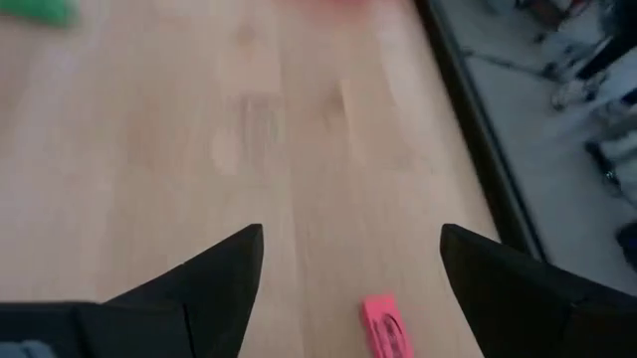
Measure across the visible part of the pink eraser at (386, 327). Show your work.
True span ~ 2.0 cm
Edge pixels: (367, 335), (402, 322)
Apparent span = sqrt((402 - 367)**2 + (335 - 322)**2) = 37 px
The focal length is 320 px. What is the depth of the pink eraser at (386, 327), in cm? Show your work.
Depth = focal length * true span / apparent span = 320 * 2.0 / 37 = 17.3 cm
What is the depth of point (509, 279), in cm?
7.3
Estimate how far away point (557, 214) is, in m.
1.694
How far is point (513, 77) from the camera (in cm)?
220.2
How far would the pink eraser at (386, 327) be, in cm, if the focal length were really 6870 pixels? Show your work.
Depth = focal length * true span / apparent span = 6870 * 2.0 / 37 = 371.4 cm
